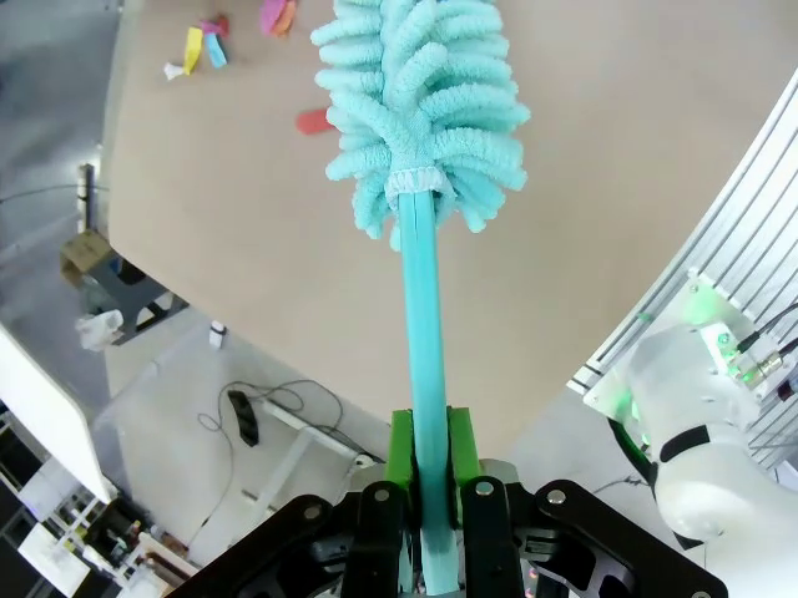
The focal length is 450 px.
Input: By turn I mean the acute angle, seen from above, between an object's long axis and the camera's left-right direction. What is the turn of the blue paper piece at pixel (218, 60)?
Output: 72°
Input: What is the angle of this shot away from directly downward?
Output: 35°
